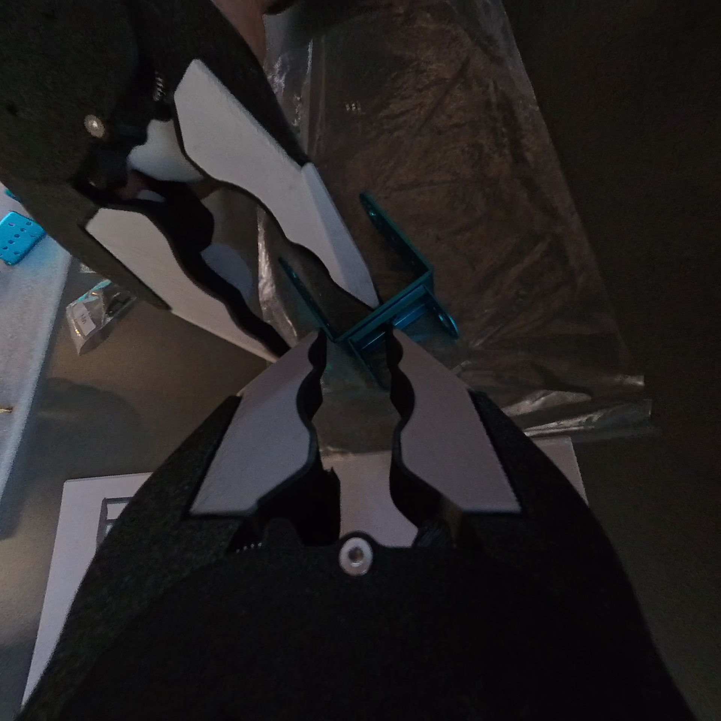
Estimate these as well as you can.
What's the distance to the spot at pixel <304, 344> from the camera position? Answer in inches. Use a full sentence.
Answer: In camera coordinates, the spot at pixel <304, 344> has a depth of 5 in.
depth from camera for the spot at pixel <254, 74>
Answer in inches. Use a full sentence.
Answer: Relative to the camera, the spot at pixel <254, 74> sits at a depth of 4 in.
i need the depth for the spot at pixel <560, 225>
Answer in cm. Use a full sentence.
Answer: The distance between the lens and the spot at pixel <560, 225> is 15 cm.
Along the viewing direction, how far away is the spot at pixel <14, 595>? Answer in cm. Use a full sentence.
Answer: The spot at pixel <14, 595> has a depth from the camera of 18 cm.
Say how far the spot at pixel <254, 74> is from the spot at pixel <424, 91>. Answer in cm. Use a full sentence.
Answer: The estimated distance from the spot at pixel <424, 91> to the spot at pixel <254, 74> is 15 cm.
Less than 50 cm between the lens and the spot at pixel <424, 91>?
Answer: Yep.
